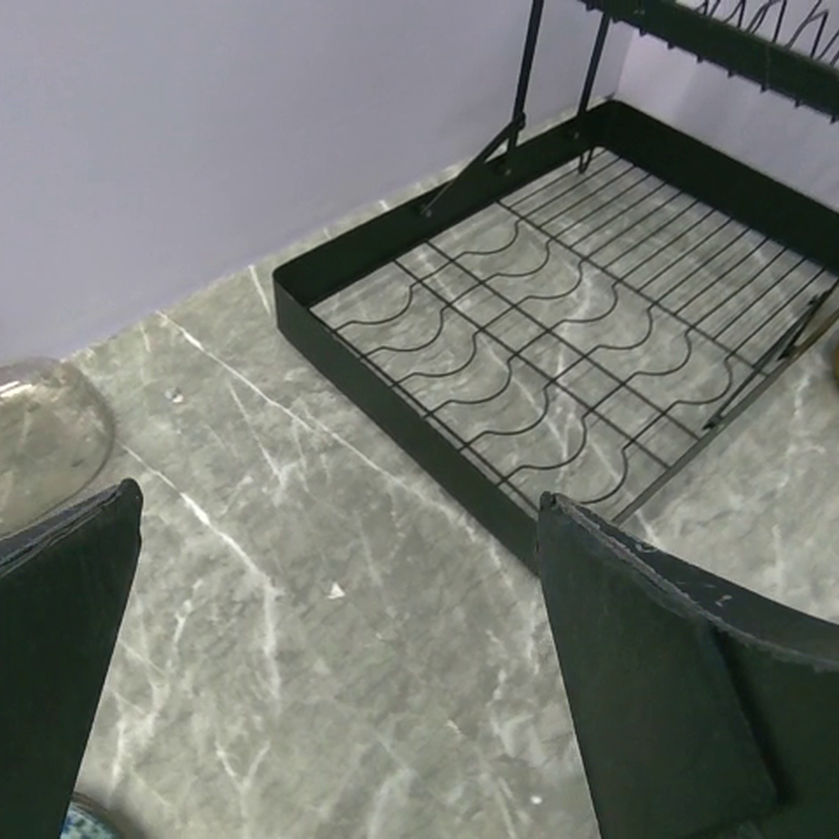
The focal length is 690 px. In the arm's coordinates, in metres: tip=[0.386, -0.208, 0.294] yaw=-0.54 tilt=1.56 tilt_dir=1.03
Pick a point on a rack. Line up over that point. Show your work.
Rack: pixel (560, 318)
Where the gripper would land: (356, 778)
Offset right in the image ≈ 0.156 m
Offset up in the image ≈ 0.327 m
Image right, in the arm's axes = (cos(yaw), sin(yaw)) = (cos(-0.54), sin(-0.54)) = (0.858, -0.514)
Image up, in the arm's axes = (-sin(yaw), cos(yaw)) = (0.514, 0.858)
Move = offset right × image right + offset up × image up = 0.156 × (0.858, -0.514) + 0.327 × (0.514, 0.858) = (0.302, 0.200) m
Target = tip + move = (0.386, -0.208) + (0.302, 0.200) = (0.688, -0.008) m
Distance to move = √(0.302² + 0.200²) = 0.362 m
Already lined up (within 0.02 m)? 0.362 ≥ 0.02, so no
